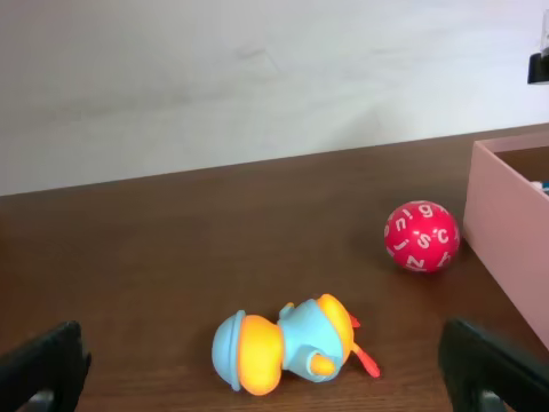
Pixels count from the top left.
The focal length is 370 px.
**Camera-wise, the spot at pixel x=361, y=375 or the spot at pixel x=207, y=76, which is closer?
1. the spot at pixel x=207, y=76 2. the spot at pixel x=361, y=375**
2

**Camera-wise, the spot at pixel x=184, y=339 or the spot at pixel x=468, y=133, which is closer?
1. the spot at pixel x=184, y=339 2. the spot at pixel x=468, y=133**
1

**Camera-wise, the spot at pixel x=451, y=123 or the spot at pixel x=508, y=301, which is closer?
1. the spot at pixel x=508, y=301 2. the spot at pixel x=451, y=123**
1

